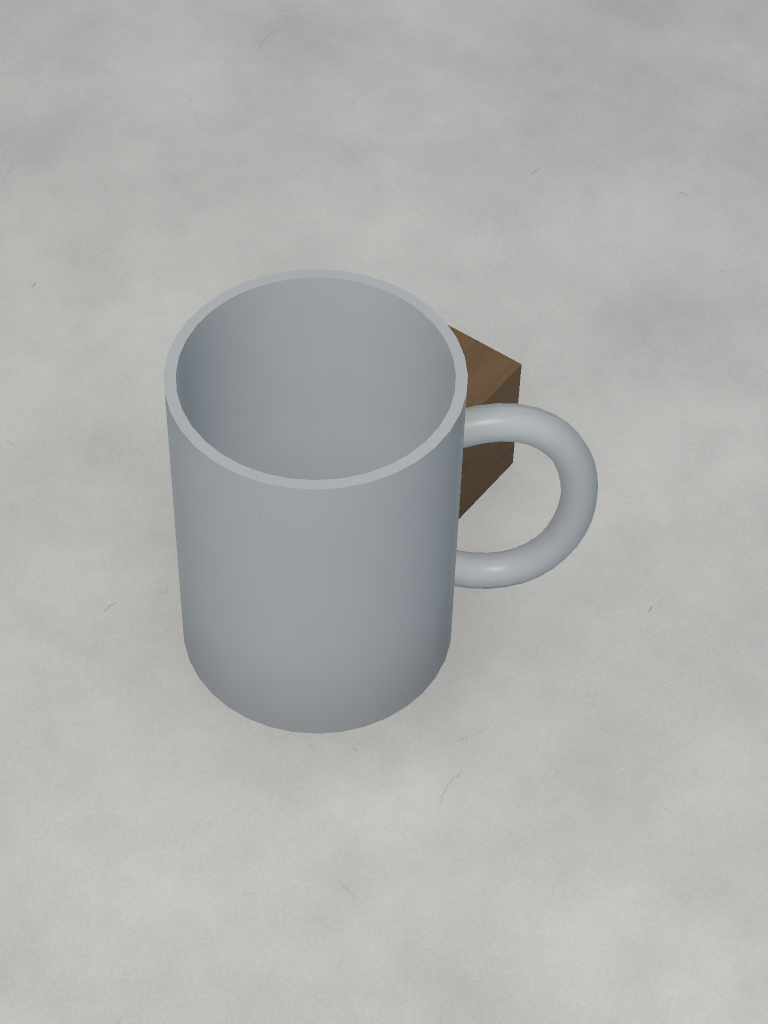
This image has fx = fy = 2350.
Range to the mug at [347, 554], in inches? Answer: 23.1 inches
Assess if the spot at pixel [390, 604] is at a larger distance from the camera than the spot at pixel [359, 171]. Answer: no
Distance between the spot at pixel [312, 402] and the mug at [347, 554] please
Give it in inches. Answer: 3.0 inches
